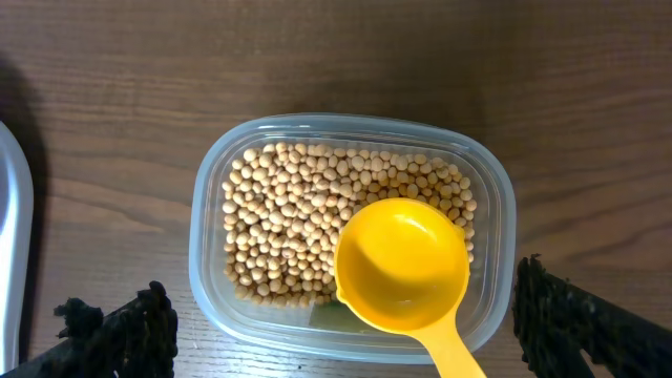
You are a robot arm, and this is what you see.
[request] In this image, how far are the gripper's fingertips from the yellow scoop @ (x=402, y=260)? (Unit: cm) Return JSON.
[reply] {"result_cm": 8.9}
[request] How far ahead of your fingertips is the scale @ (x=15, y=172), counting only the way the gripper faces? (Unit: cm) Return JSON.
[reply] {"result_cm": 14.1}
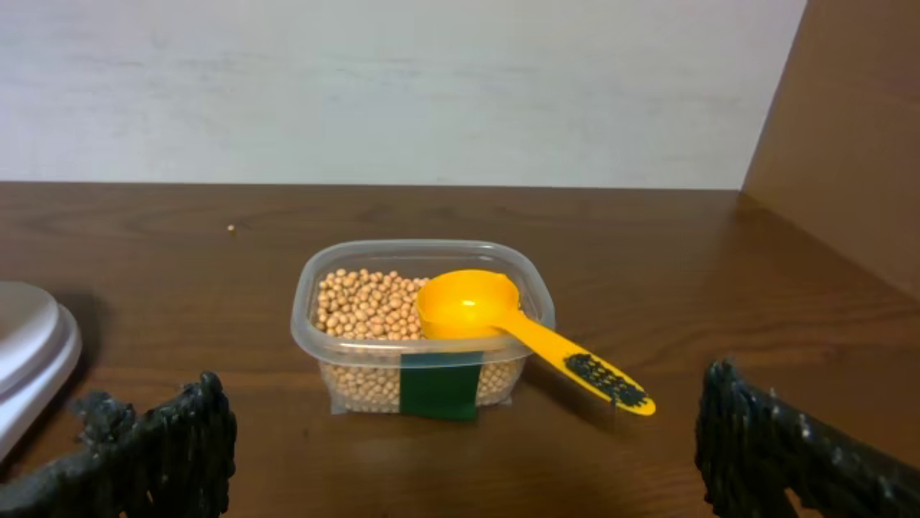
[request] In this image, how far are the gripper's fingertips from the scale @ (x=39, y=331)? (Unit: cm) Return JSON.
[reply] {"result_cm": 32.6}
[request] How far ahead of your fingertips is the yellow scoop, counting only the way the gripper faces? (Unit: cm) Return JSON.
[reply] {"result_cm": 18.4}
